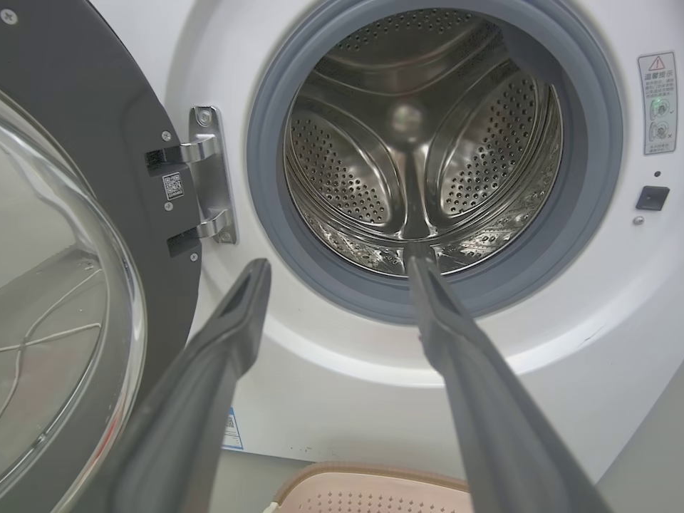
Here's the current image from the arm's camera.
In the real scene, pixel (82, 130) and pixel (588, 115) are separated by 38.1 cm, point to point.
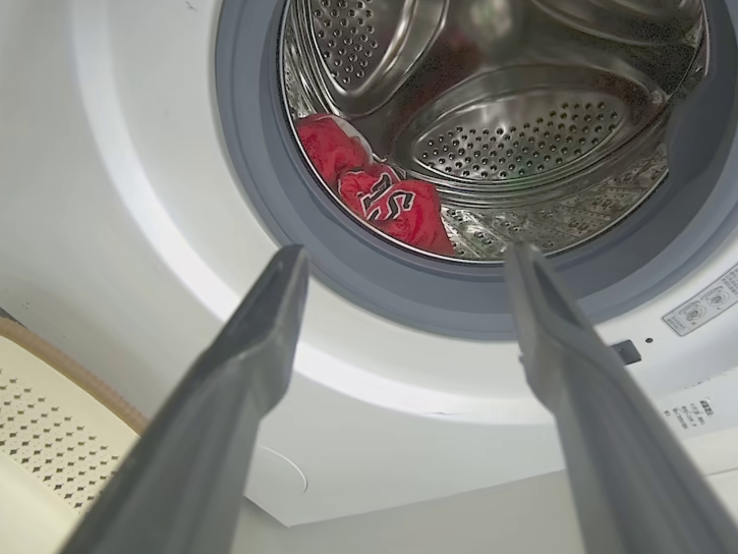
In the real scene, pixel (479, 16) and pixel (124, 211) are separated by 46.9 cm, point to point.
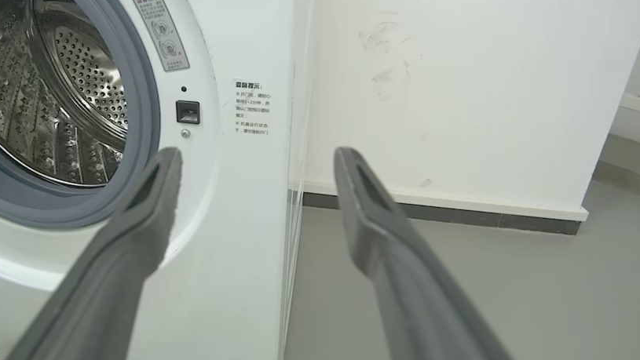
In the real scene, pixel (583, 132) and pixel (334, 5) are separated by 61.8 cm, point to point.
